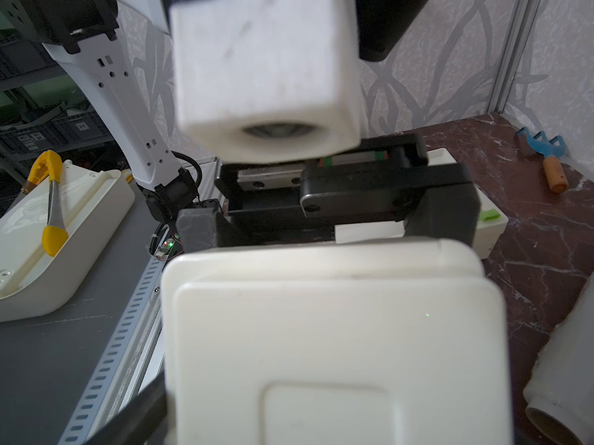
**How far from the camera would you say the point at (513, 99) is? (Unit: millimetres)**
610 mm

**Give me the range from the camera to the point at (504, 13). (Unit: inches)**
21.6 in

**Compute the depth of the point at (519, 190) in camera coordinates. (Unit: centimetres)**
43.9 cm

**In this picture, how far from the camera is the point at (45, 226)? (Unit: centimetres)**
51.0 cm

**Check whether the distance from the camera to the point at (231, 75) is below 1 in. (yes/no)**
no

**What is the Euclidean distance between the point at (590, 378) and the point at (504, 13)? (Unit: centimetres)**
68.8 cm

